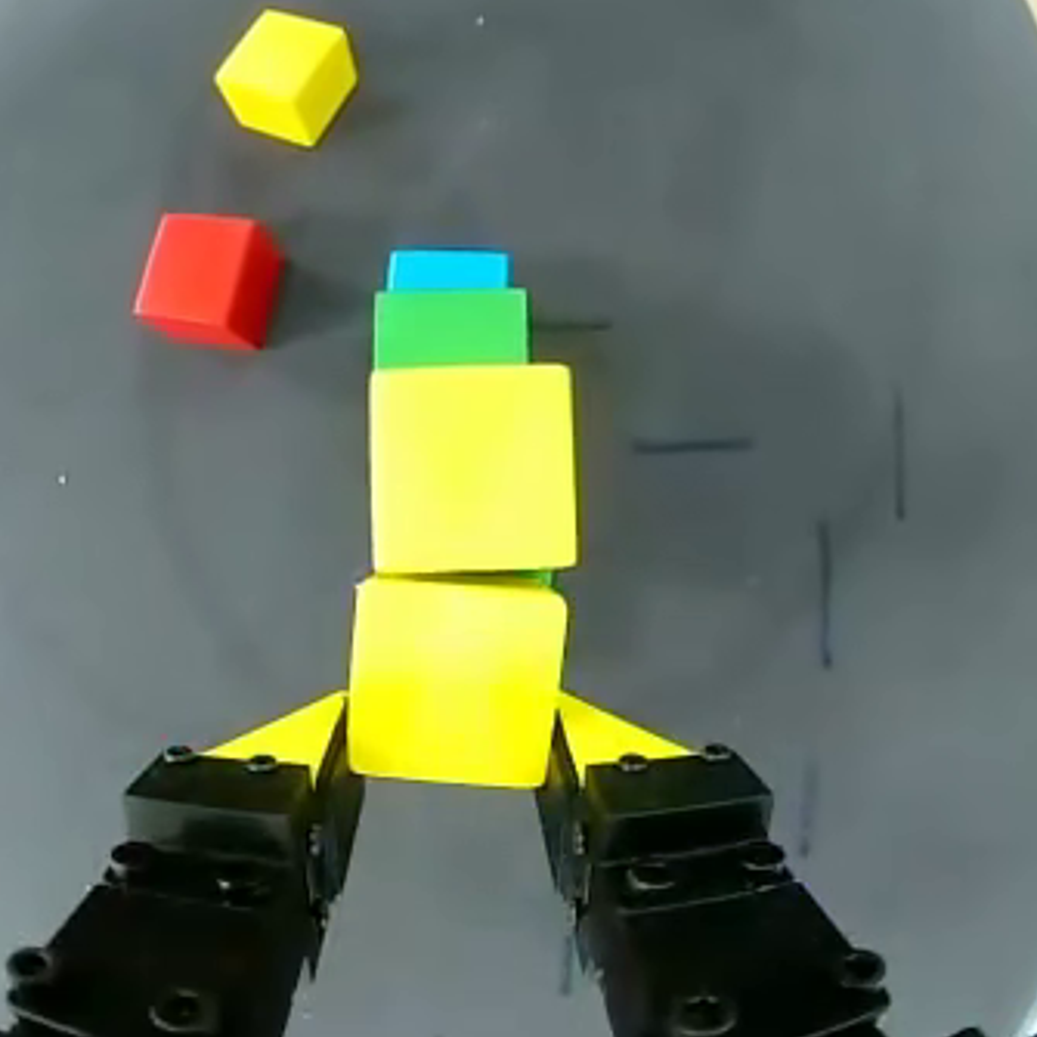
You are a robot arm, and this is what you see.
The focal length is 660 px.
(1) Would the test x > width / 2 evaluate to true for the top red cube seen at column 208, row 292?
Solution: No.
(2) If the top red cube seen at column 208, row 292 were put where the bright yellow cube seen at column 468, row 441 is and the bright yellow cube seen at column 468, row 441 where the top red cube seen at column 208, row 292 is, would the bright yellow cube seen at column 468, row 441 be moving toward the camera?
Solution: No.
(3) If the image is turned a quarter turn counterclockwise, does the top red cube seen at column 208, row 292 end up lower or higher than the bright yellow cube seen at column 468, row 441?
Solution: Lower.
